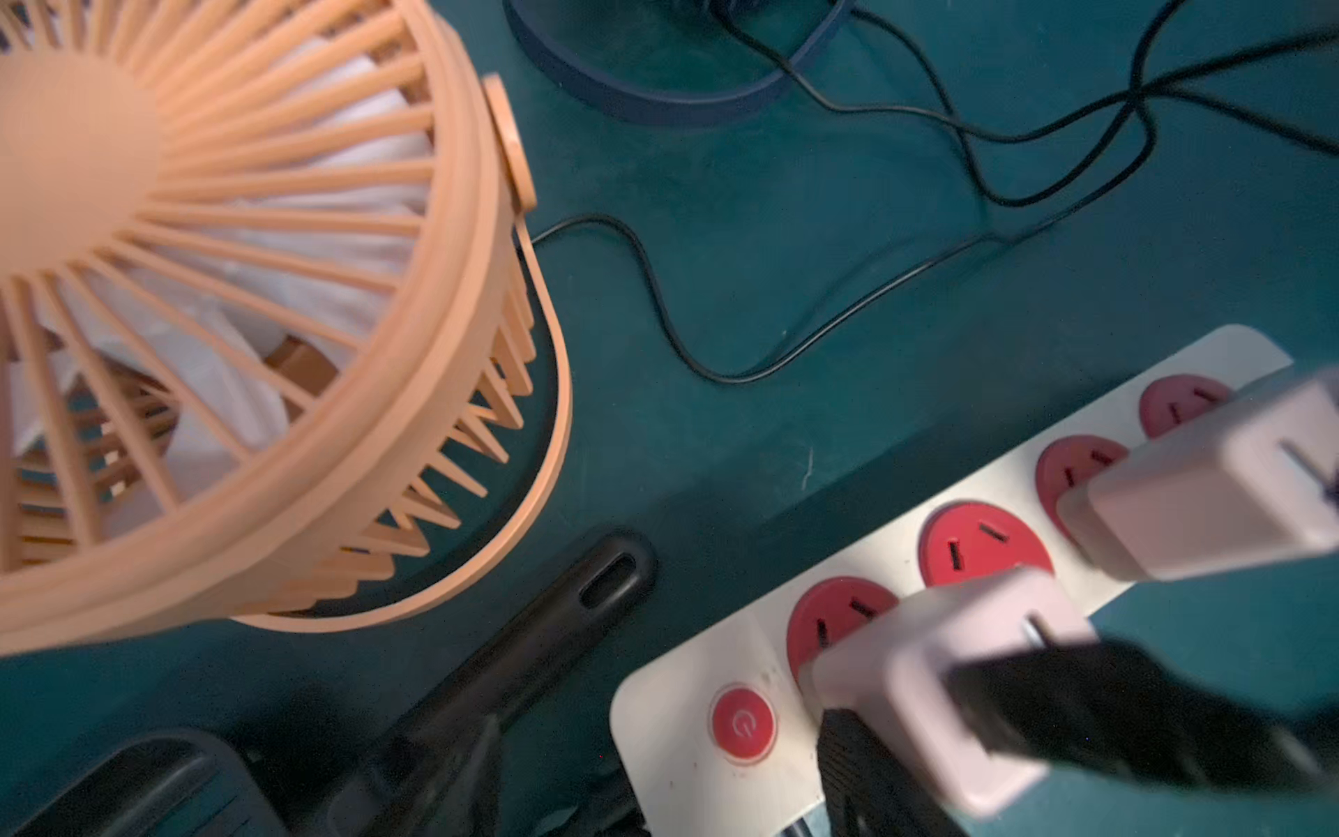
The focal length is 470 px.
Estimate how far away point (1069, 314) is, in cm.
18.8
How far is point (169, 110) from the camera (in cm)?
8.1
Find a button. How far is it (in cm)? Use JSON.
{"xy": [741, 713], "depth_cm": 13.4}
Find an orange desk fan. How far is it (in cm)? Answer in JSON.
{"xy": [267, 321], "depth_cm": 7.9}
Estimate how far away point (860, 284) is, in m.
0.184
